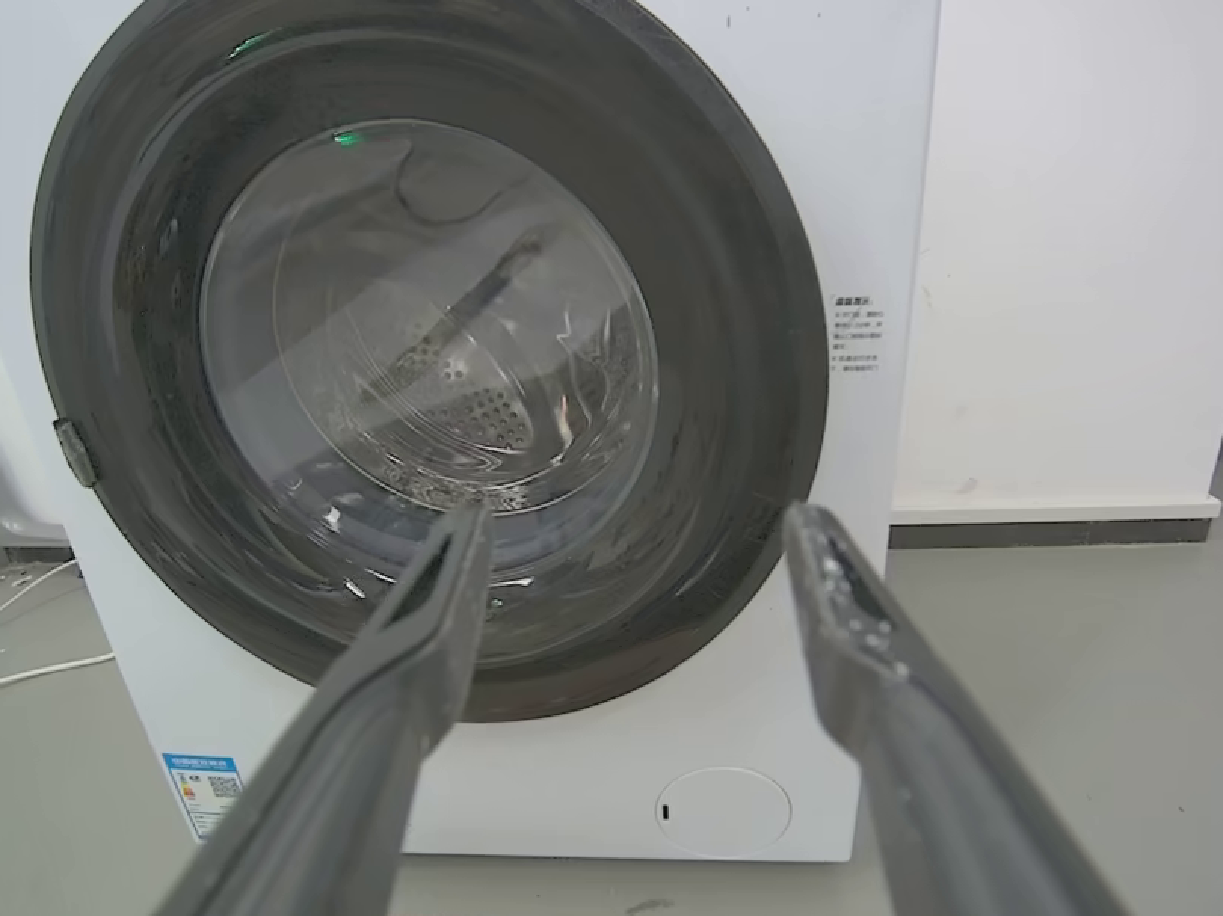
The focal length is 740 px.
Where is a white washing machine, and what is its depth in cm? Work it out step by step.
Position in the image: (440, 218)
Edges: (24, 404), (899, 404)
Size in the image = 899 - 24 = 875 px
Physical size ≈ 59.0 cm
Depth = focal length × physical size / size in the image = 740 × 59.0 / 875 = 49.9 cm
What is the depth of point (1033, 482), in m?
1.090
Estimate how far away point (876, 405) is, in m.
0.468
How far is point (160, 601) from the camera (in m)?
0.581
